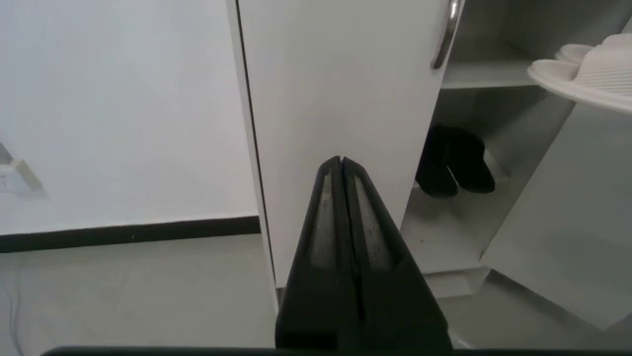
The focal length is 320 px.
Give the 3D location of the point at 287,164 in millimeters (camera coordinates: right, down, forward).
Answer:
(-41, -27, 485)

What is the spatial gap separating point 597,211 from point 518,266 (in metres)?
0.202

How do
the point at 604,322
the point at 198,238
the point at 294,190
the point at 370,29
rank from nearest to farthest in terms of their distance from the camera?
the point at 370,29
the point at 294,190
the point at 604,322
the point at 198,238

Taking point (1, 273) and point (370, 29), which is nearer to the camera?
point (370, 29)

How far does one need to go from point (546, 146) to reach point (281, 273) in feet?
1.803

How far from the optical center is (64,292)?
0.828m

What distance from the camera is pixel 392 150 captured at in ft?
1.640

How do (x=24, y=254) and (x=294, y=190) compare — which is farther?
(x=24, y=254)

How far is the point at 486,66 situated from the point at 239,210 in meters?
0.693

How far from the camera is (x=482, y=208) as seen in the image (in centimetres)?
76.0

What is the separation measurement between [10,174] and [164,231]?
14.25 inches

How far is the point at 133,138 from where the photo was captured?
2.373 ft

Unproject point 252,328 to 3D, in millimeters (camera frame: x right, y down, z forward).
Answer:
(-154, 361, 787)

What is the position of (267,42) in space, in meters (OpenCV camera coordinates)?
(-0.055, -0.161, 0.366)

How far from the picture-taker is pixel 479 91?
29.59 inches

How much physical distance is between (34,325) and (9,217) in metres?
0.287

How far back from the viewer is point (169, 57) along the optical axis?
0.617 meters

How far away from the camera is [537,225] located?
2.074 ft

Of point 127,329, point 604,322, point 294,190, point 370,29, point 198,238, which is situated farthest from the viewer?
point 198,238

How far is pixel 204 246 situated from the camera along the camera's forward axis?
930 millimetres

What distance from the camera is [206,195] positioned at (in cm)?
86.7

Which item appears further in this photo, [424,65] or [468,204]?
[468,204]

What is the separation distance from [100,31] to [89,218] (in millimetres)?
522
